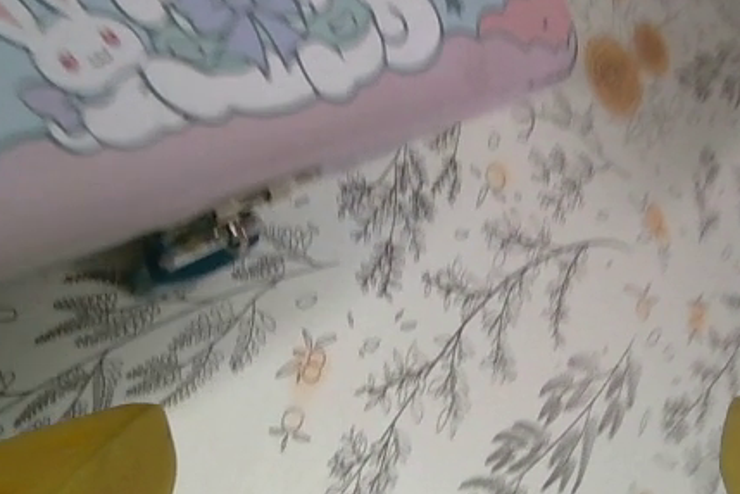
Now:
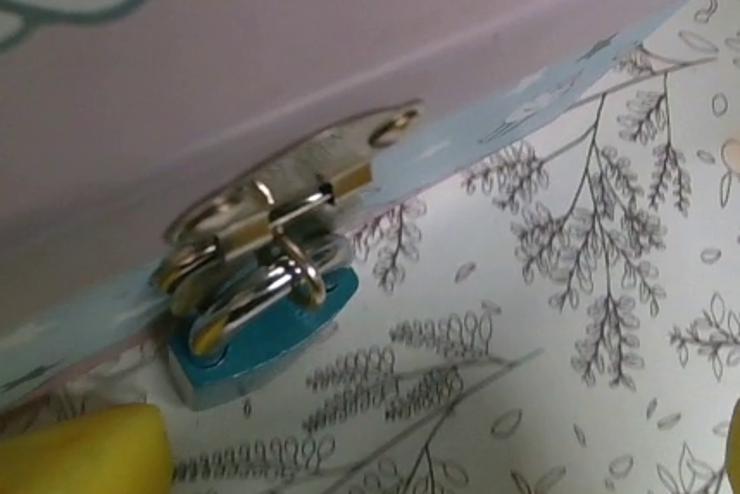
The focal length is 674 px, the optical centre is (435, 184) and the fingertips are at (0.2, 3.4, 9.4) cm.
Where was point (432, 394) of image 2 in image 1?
[263, 271]
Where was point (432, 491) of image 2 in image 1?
[251, 328]
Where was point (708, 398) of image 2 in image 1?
[436, 318]
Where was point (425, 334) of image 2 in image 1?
[268, 234]
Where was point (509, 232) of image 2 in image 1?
[336, 184]
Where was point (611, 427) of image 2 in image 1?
[371, 320]
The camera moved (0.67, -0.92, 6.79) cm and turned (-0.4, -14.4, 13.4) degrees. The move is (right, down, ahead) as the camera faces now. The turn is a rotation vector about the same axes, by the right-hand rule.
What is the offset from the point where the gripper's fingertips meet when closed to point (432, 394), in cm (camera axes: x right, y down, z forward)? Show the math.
Match in image 1: (263, 271)
Lens distortion: small
Corrected for the turn = (263, 271) rotated by (0.4, 14.4, -13.4) degrees = (458, 281)
Disparity in y = 281 − 394 = -113 px
Pixels from centre = 281 − 184 = 97 px
Depth = (focal length × move down − pixels from centre × move ahead) ÷ disparity = (674 × (-0.92) − 97 × 6.79) ÷ (-113) = (-620.08 − 658.63) ÷ (-113) = -1278.71 ÷ (-113) = 11.3 cm
Right of the camera = (x − centre x) × depth ÷ focal length = (432 − 435) × 11.3 ÷ 674 = -0.1 cm
Down from the camera = (y − centre y) × depth ÷ focal length = (394 − 184) × 11.3 ÷ 674 = 3.5 cm
From the fingertips = (right, down, depth) − fingertips = (-0.1, 3.5, 11.3) − (0.2, 3.4, 9.4) = (-0.3, 0.1, 1.9) cm
Would closing now pinch that exact spot? no
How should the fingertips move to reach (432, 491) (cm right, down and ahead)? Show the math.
Match in image 1: (251, 328)
Lens distortion: small
Corrected for the turn = (251, 328) rotated by (0.4, 14.4, -13.4) degrees = (460, 337)
Disparity in y = 337 − 491 = -154 px
Pixels from centre = 337 − 184 = 153 px
Depth = (focal length × move down − pixels from centre × move ahead) ÷ disparity = (674 × (-0.92) − 153 × 6.79) ÷ (-154) = (-620.08 − 1038.87) ÷ (-154) = -1658.95 ÷ (-154) = 10.8 cm
Right of the camera = (x − centre x) × depth ÷ focal length = (432 − 435) × 10.8 ÷ 674 = 0.0 cm
Down from the camera = (y − centre y) × depth ÷ focal length = (491 − 184) × 10.8 ÷ 674 = 4.9 cm
From the fingertips = (right, down, depth) − fingertips = (0.0, 4.9, 10.8) − (0.2, 3.4, 9.4) = (-0.2, 1.5, 1.4) cm
Would closing now pinch that exact spot? no
